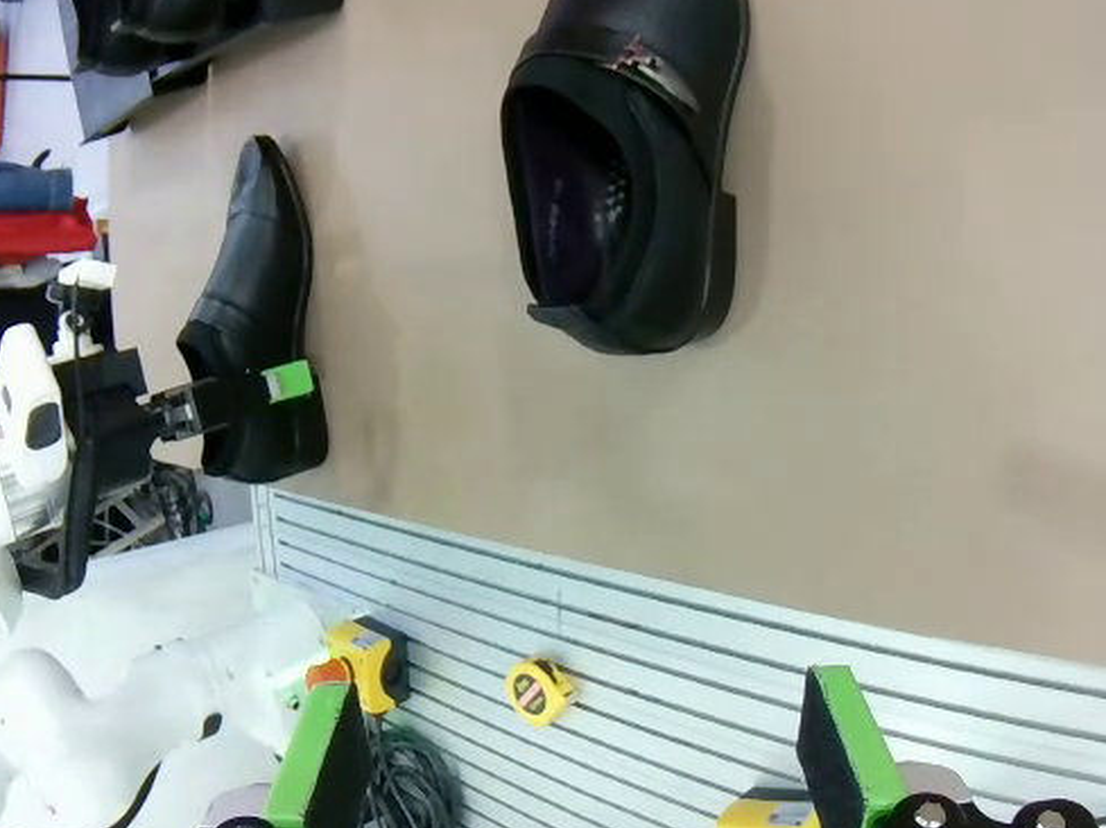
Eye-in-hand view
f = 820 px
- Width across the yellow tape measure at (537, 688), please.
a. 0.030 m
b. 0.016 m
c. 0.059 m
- c.
